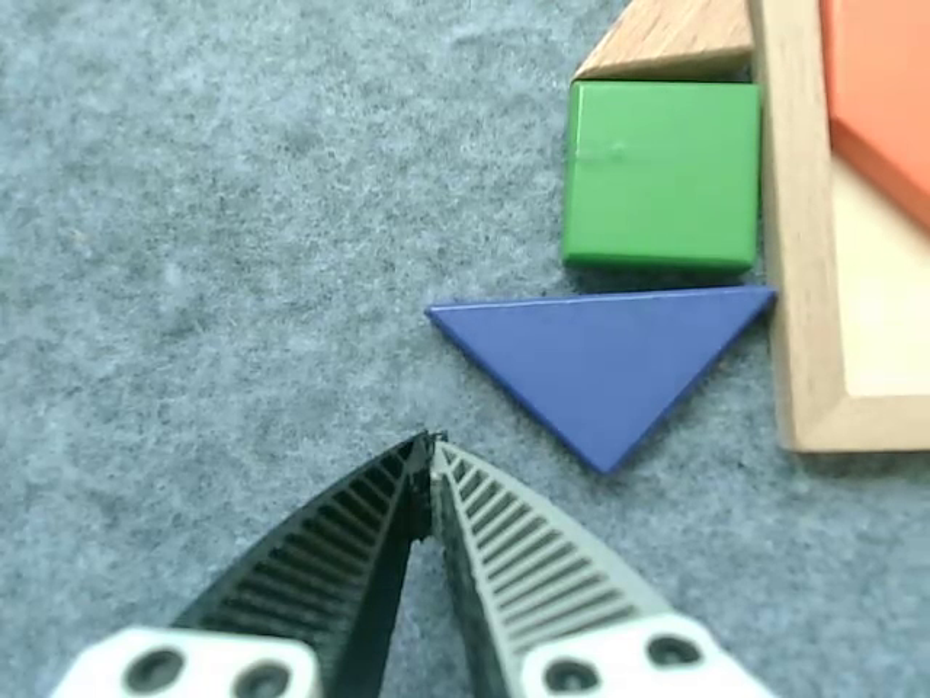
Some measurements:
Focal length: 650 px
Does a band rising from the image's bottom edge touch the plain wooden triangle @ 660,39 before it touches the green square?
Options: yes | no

no

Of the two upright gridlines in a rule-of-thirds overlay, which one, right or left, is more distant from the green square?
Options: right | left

left

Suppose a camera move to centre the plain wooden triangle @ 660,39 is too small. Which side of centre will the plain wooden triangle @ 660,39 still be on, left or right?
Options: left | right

right

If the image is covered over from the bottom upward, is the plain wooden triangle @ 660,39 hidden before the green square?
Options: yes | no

no

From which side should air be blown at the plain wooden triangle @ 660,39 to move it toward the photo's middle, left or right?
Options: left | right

right

